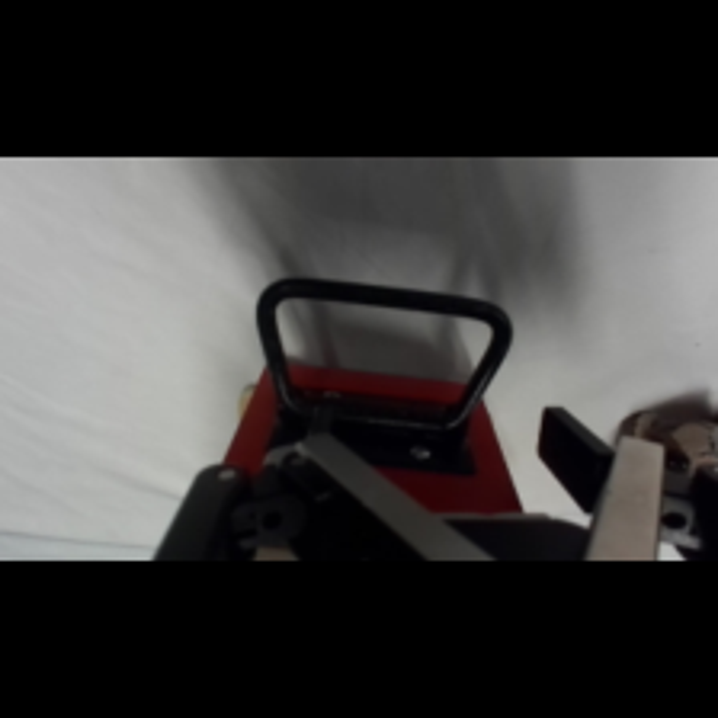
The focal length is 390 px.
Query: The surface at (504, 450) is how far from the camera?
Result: 0.242 m
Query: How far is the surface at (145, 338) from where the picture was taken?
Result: 0.216 m
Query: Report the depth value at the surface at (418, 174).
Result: 0.166 m
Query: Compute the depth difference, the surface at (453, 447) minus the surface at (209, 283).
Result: -0.026 m
